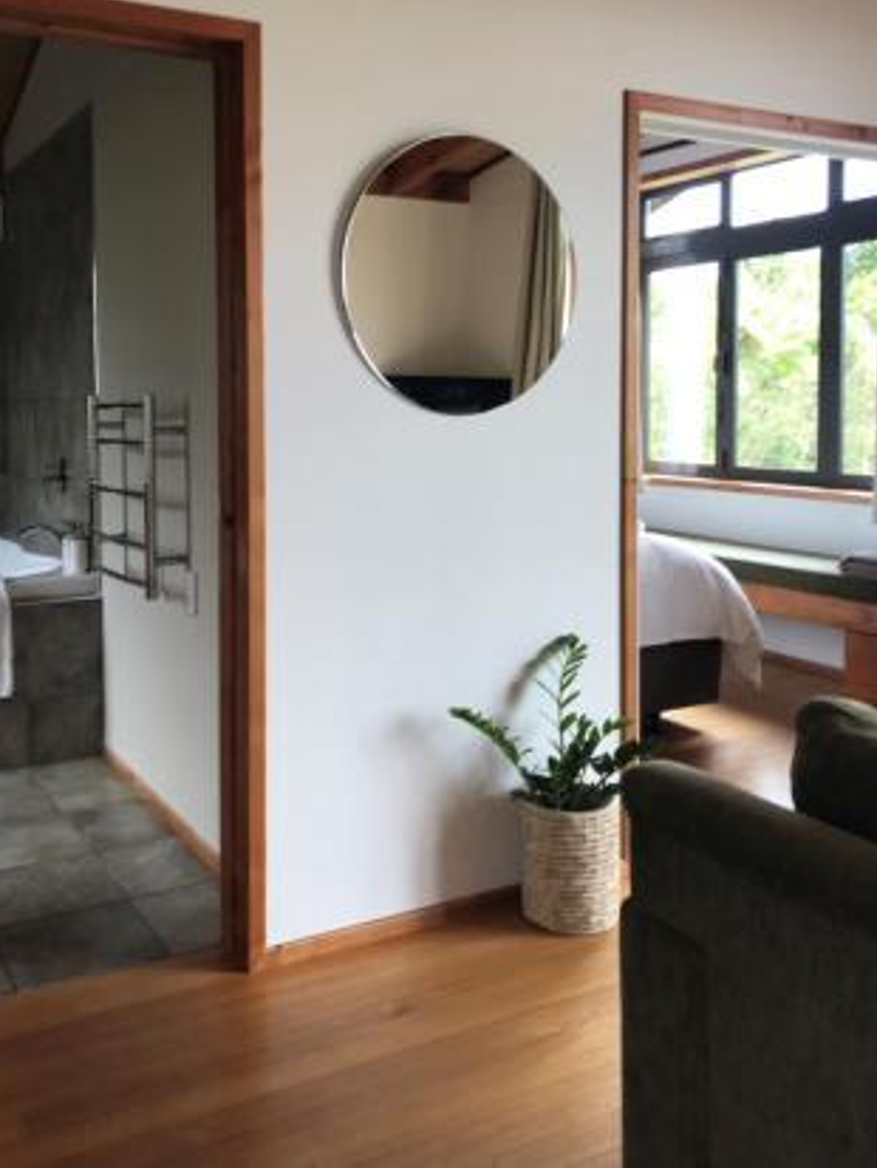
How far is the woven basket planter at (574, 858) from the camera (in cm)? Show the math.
Endpoints: (568, 810), (569, 936)
Actual size ~ 29.3 cm
Size in the image = sqrt((569 - 568)**2 + (936 - 810)**2) = 126 px
Focal length ~ 1180 px
Distance from the camera = focal length * actual size / size in the image = 1180 * 29.3 / 126 = 274.4 cm
